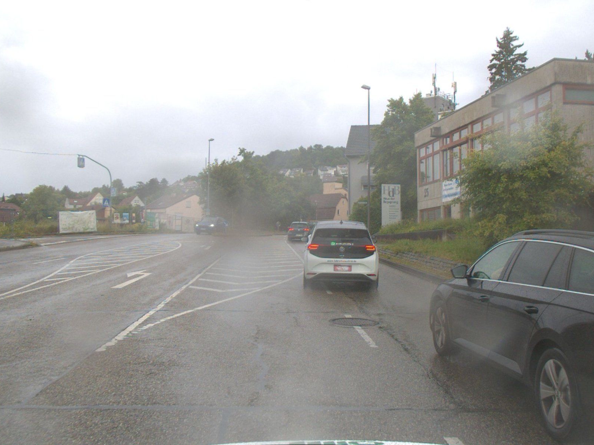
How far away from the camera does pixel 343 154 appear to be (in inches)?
2294

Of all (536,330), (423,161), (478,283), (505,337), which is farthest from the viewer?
(423,161)

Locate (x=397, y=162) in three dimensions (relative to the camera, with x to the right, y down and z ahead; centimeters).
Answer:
(772, -441, 4602)

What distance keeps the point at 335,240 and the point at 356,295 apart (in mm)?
1238

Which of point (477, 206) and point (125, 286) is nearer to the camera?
point (125, 286)

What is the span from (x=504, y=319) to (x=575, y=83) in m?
22.4

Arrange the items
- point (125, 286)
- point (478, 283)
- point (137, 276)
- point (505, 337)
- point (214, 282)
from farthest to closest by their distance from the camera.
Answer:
point (137, 276), point (214, 282), point (125, 286), point (478, 283), point (505, 337)

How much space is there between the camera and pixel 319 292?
43.1 feet

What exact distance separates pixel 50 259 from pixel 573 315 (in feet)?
71.6

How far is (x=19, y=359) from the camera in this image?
6.64 metres

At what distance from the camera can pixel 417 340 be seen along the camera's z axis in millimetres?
8061

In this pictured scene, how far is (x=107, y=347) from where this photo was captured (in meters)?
7.24

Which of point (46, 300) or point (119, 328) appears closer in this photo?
point (119, 328)

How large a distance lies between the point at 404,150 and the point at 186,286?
3013 centimetres

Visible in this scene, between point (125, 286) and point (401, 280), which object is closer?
point (125, 286)

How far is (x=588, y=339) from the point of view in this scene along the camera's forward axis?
398 cm

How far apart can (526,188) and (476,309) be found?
916cm

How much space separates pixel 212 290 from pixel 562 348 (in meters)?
9.58

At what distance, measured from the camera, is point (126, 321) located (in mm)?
9209

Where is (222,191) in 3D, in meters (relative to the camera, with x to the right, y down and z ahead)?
(-8.47, -3.35, 68.75)

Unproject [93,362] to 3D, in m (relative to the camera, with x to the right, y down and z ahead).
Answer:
(-2.20, 1.45, 6.53)

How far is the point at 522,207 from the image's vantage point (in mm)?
14852

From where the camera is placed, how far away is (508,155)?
14.3 metres
